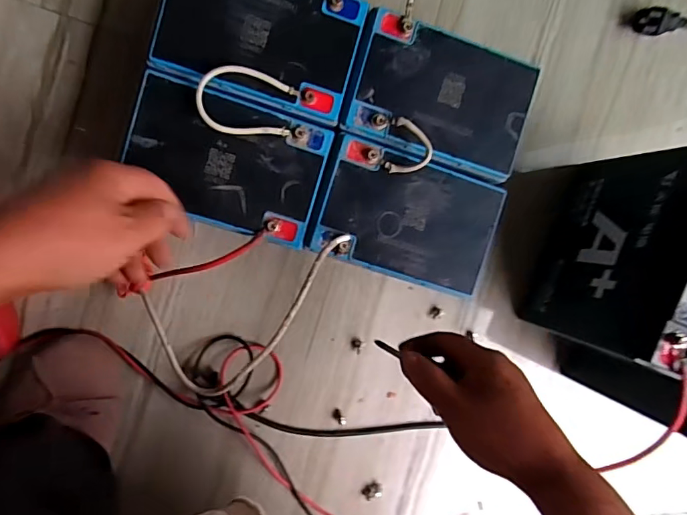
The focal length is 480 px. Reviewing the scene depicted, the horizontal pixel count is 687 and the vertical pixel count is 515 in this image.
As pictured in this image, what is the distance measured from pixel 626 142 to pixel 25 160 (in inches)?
23.85

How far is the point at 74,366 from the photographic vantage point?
0.408m

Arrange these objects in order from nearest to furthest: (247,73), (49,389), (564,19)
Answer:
(247,73), (49,389), (564,19)

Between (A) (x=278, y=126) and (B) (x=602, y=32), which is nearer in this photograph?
(A) (x=278, y=126)

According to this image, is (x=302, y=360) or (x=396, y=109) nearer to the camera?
(x=396, y=109)

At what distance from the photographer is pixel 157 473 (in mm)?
459

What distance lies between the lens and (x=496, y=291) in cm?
52.6

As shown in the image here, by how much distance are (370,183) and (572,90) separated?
0.287 m

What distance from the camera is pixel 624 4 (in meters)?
0.534

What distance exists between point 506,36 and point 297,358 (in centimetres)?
39.4

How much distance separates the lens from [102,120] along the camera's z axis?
42.4 cm

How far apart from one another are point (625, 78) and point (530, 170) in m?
0.140

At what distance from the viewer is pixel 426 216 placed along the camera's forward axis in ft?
1.312

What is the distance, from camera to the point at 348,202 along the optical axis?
1.259 ft

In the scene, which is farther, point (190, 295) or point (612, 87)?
point (612, 87)

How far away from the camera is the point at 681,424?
386 millimetres

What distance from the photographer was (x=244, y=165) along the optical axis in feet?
1.191

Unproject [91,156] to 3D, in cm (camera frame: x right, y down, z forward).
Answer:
(-23.2, -9.2, 42.3)

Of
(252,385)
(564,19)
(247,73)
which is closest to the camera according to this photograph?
(247,73)

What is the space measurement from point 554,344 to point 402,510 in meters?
0.247

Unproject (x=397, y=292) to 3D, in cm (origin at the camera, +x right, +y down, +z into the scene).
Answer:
(5.4, 3.6, 50.2)

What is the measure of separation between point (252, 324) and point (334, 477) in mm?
186

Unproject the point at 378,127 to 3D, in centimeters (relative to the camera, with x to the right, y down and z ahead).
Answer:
(2.7, -10.3, 38.3)
